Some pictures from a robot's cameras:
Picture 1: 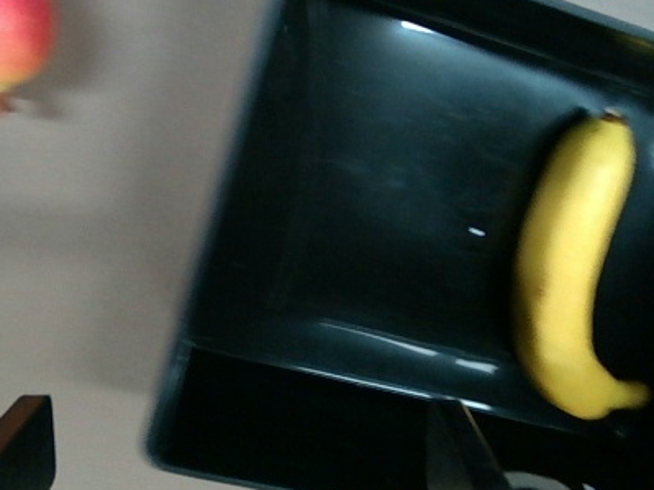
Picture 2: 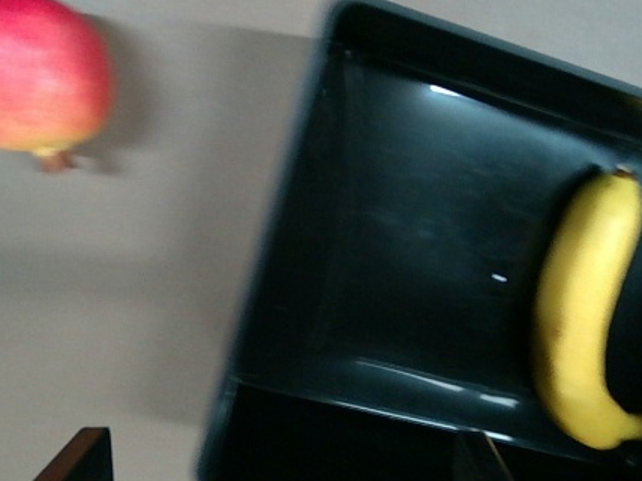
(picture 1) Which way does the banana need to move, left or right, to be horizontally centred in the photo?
left
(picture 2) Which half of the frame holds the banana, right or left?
right
